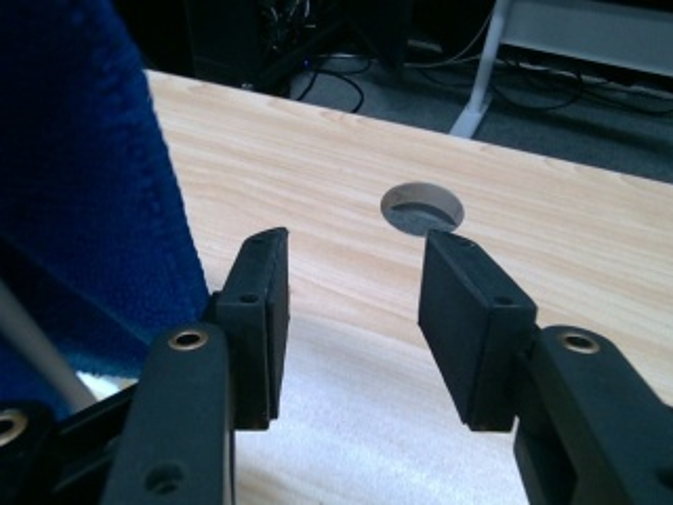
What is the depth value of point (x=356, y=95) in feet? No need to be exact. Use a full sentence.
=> The camera is separated from point (x=356, y=95) by 5 feet.
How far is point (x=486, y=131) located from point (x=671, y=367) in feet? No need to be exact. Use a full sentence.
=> In the real scene, point (x=486, y=131) and point (x=671, y=367) are separated by 4 feet, point to point.
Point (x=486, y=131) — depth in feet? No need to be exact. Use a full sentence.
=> Seen from the camera, point (x=486, y=131) lies at a depth of 5 feet.
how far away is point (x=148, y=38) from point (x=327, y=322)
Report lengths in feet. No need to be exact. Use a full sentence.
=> The 3D distance between point (x=327, y=322) and point (x=148, y=38) comes to 5 feet.
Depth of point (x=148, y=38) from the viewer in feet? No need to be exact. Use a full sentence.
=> The distance from the camera to point (x=148, y=38) comes out to 4 feet.
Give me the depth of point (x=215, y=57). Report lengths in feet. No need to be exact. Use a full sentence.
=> The range from the camera to point (x=215, y=57) is 5 feet.
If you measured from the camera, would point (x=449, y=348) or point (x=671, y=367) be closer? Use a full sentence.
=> Of point (x=449, y=348) and point (x=671, y=367), the camera is closer to point (x=449, y=348).
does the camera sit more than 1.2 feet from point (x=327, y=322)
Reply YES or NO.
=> NO
